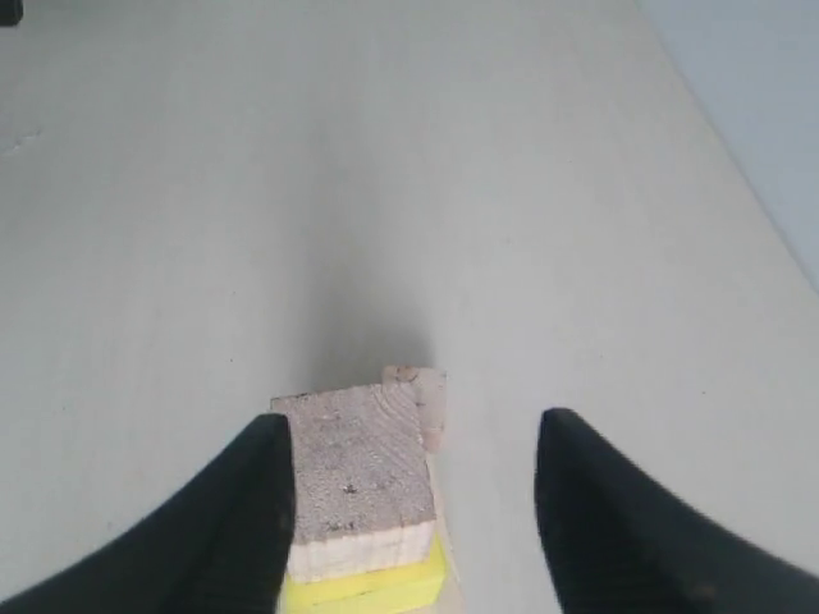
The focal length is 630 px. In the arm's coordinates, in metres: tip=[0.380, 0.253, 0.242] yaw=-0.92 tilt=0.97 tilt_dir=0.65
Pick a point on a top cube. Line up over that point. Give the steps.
Top cube: pixel (356, 480)
Where the gripper would land: (402, 585)
Offset right in the image ≈ -0.016 m
Offset up in the image ≈ 0.021 m
Image right, in the arm's axes = (cos(yaw), sin(yaw)) = (cos(-0.92), sin(-0.92)) = (0.606, -0.796)
Image up, in the arm's axes = (-sin(yaw), cos(yaw)) = (0.796, 0.606)
Move = offset right × image right + offset up × image up = -0.016 × (0.606, -0.796) + 0.021 × (0.796, 0.606) = (0.007, 0.025) m
Goal = tip + move = (0.380, 0.253) + (0.007, 0.025) = (0.387, 0.278) m
Distance to move = √(0.007² + 0.025²) = 0.026 m
Lined up to begin with (within 0.02 m)? 0.026 ≥ 0.02, so no
